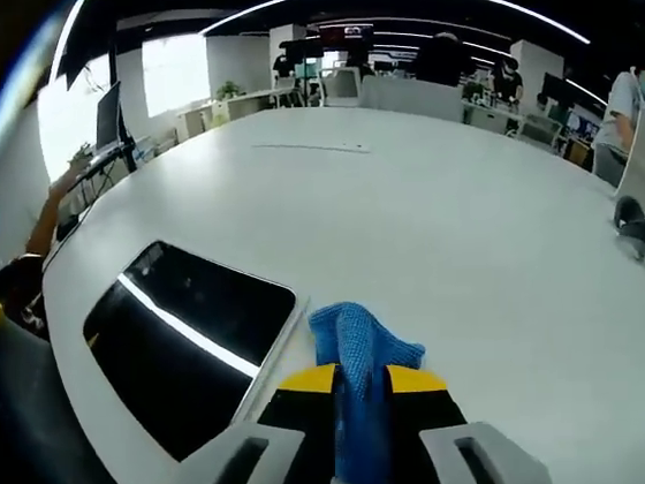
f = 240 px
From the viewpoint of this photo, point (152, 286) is 20.2 centimetres away.
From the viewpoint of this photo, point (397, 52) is 417.3 centimetres away.
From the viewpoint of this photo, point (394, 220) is 25.9 centimetres away.
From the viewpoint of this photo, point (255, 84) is 463.4 centimetres away.
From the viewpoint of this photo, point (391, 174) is 36.0 centimetres away.
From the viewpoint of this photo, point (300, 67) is 321.0 centimetres away.
